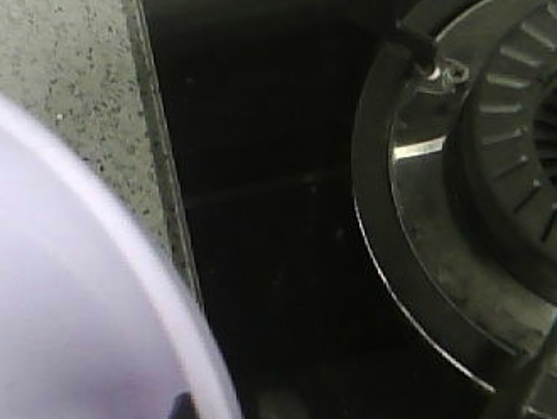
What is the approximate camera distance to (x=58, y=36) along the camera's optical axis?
32.7 cm

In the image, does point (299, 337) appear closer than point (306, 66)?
Yes

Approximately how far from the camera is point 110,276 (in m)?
0.136

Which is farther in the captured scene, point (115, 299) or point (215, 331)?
point (215, 331)

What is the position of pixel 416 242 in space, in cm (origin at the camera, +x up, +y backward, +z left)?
(-1.1, -27.9, -4.6)

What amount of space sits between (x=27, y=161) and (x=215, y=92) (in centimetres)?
18.7

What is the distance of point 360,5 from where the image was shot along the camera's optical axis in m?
0.300

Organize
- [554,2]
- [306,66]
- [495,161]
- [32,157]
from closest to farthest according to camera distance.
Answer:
[32,157] → [495,161] → [554,2] → [306,66]

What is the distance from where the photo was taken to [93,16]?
33.1 cm

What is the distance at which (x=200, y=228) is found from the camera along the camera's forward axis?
0.291m

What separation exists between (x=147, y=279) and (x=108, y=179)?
0.661 ft

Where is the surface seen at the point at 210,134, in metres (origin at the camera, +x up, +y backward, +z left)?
(0.027, -0.305, 0.025)

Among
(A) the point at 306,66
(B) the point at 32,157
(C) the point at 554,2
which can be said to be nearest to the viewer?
(B) the point at 32,157

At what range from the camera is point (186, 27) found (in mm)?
324

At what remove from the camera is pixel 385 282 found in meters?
0.276

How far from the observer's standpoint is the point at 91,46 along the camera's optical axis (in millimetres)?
325

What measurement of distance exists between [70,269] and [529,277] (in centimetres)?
16.8

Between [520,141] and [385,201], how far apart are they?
0.047m

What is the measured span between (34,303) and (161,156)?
0.164 meters

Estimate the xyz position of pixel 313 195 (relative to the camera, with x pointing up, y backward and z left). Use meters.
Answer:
(0.005, -0.294, -0.012)

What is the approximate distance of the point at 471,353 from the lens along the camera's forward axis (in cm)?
26.5

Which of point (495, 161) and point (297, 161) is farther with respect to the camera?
point (297, 161)

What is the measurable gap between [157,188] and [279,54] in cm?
6.9
